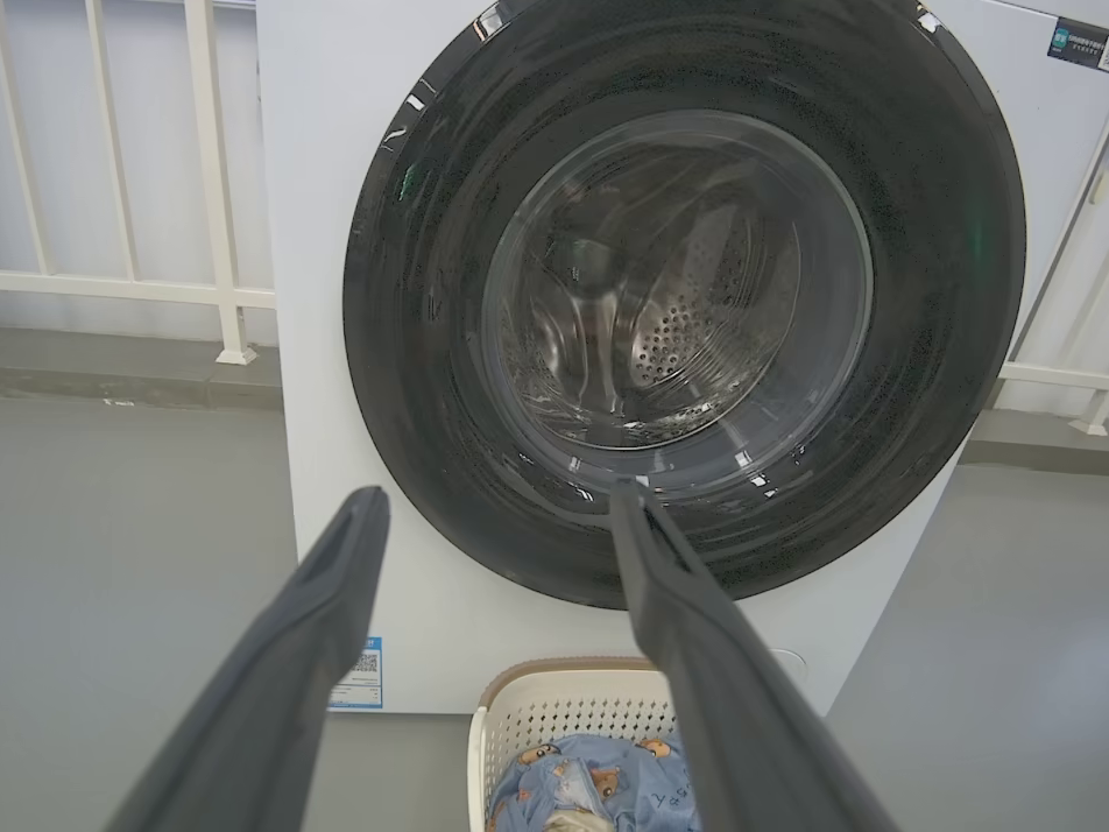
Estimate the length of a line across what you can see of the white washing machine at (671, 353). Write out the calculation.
Real size ≈ 49.4 cm
Edges: (281, 353), (1003, 353)
Size in pixels = 1003 - 281 = 722 px
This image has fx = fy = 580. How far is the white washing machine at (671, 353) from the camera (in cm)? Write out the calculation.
Depth = focal length × real size / size in pixels = 580 × 49.4 / 722 = 39.7 cm
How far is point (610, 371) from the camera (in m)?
0.464
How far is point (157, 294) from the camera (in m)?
1.102
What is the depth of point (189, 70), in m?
0.954
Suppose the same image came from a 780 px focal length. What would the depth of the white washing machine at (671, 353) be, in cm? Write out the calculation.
Depth = focal length × real size / size in pixels = 780 × 49.4 / 722 = 53.4 cm
